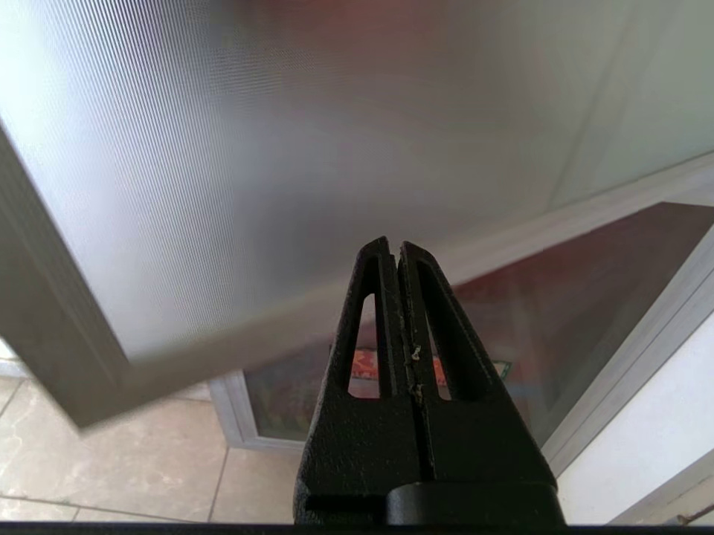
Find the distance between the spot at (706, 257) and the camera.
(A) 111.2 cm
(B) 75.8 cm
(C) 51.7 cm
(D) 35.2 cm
(C) 51.7 cm

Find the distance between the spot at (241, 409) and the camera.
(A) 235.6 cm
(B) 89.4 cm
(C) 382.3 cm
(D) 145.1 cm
(B) 89.4 cm

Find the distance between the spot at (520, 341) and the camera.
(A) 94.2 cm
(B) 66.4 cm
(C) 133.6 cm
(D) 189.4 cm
(B) 66.4 cm

